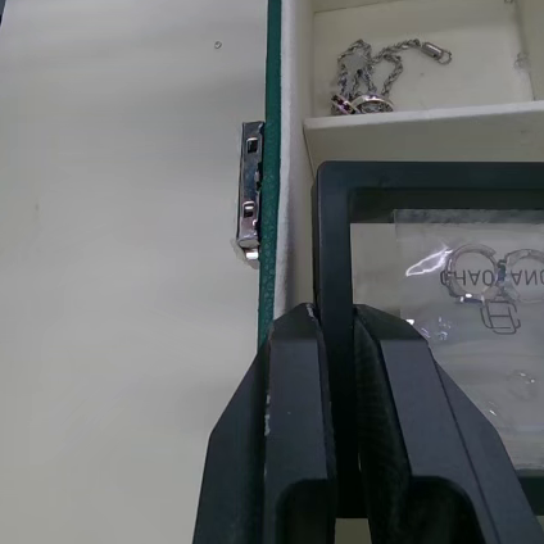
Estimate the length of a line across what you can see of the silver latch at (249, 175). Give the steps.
Physical size ≈ 3.4 cm
Edges: (247, 259), (251, 122)
Size in the image = sqrt((251 - 247)^2 + (259 - 122)^2) = 137 px
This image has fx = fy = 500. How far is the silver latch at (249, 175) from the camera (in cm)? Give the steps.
Distance from the camera = focal length * physical size / size in the image = 500 * 3.4 / 137 = 12.4 cm
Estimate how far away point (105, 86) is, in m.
0.207
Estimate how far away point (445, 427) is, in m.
0.064
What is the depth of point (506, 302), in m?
0.109
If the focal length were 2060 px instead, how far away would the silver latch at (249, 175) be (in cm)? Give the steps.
Distance from the camera = focal length * physical size / size in the image = 2060 * 3.4 / 137 = 51.1 cm
